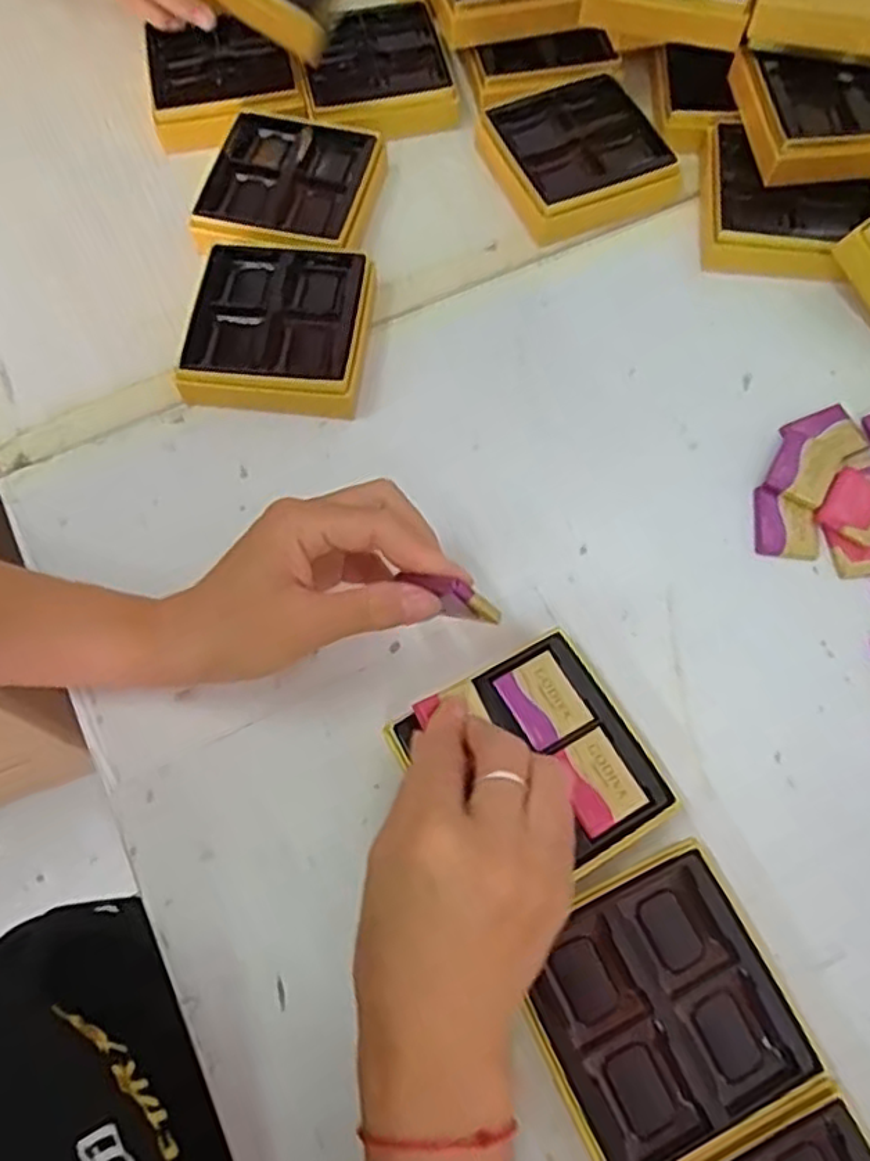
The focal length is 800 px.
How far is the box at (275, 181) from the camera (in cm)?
49.8
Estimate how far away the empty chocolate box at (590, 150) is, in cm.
50.8
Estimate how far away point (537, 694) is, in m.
0.361
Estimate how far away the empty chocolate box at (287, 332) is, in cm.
45.6
